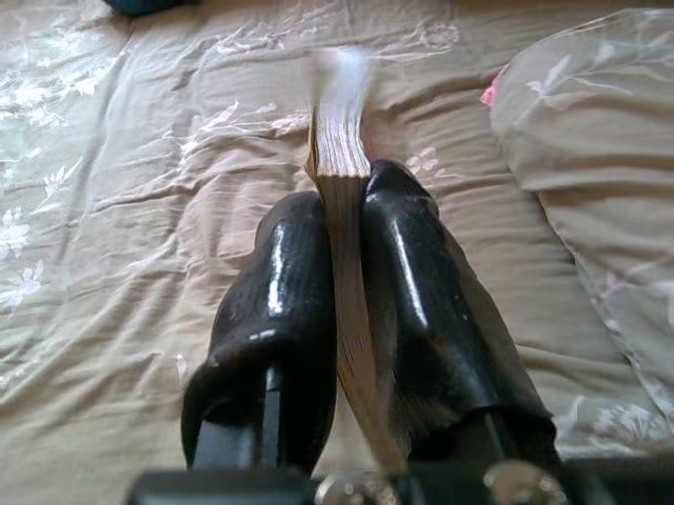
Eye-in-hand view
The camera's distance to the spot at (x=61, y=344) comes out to 0.45 metres.
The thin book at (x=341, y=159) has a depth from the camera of 0.09 metres.
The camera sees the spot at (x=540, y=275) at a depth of 0.41 metres.
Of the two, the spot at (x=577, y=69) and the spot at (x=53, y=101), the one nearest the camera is the spot at (x=577, y=69).
